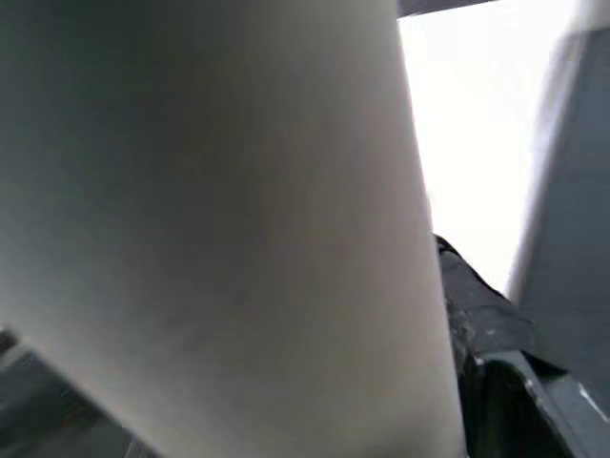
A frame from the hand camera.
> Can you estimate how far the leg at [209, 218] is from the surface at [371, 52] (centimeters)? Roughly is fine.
3 centimeters
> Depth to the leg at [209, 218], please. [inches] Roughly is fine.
2 inches
